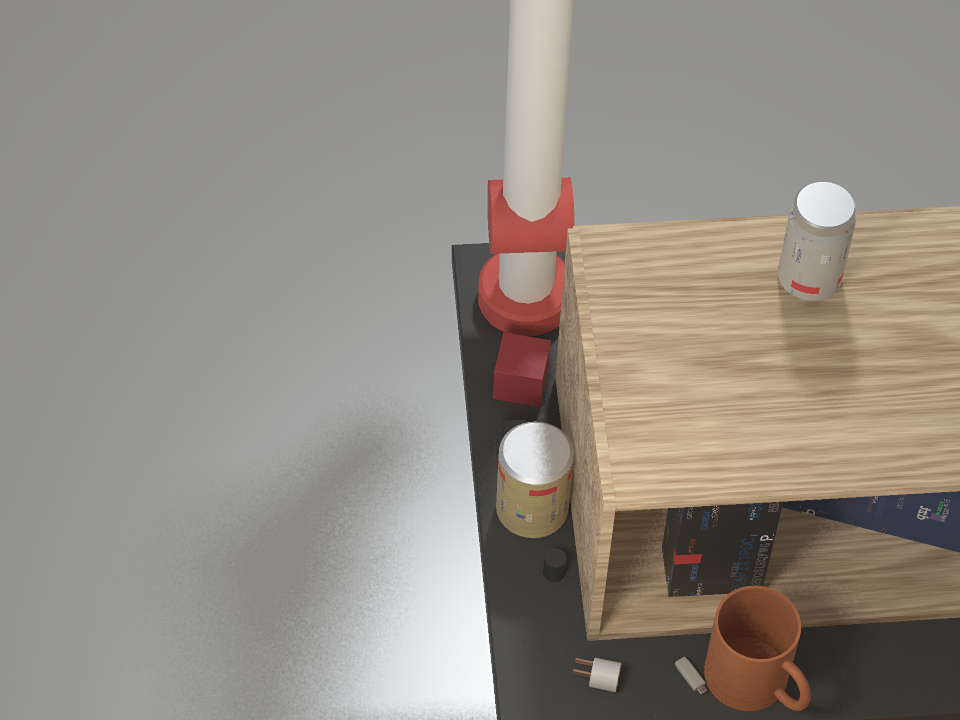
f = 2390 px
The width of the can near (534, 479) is 0.07 m.
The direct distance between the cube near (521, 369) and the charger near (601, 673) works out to 0.35 m.
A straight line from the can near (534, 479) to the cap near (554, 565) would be 0.10 m long.
